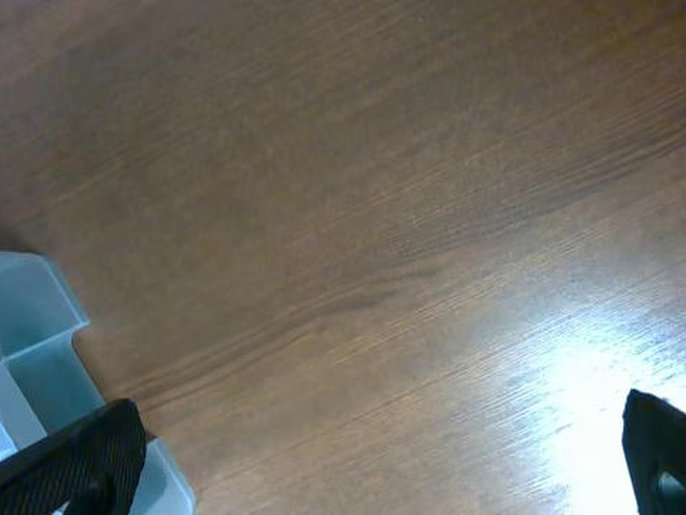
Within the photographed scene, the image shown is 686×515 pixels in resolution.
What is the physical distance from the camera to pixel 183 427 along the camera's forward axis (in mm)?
362

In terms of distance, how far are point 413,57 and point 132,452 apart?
0.326 m

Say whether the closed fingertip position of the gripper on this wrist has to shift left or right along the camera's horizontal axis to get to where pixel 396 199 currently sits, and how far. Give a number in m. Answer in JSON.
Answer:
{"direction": "right", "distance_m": 0.037}

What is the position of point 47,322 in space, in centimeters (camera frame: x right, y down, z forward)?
(-22.2, 4.9, 35.7)

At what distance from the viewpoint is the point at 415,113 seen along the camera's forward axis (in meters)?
0.344

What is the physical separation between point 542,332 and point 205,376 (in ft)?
0.852

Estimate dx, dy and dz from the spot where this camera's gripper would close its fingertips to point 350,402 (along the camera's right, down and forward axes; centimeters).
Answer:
(0.2, 7.6, 26.0)

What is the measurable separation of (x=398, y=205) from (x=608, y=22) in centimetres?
20.8

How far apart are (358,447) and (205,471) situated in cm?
12.0

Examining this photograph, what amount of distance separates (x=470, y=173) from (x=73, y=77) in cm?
30.8

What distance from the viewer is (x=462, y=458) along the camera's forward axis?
0.353 metres

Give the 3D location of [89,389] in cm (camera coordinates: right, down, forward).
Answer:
(-19.3, 10.1, 36.0)

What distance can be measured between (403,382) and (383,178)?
156 millimetres

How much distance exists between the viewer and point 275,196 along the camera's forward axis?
35.2cm

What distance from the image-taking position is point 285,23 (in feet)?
1.136

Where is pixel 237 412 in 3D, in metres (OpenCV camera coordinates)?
(-0.080, 0.119, 0.359)

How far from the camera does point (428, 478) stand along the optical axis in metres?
0.355

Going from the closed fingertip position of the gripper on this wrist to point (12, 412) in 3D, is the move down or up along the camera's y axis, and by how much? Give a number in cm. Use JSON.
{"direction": "down", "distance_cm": 5.2}

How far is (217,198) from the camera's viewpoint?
35.4cm

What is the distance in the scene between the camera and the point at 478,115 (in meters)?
0.342

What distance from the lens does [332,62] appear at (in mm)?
346

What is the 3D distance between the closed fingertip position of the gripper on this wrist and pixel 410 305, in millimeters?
259
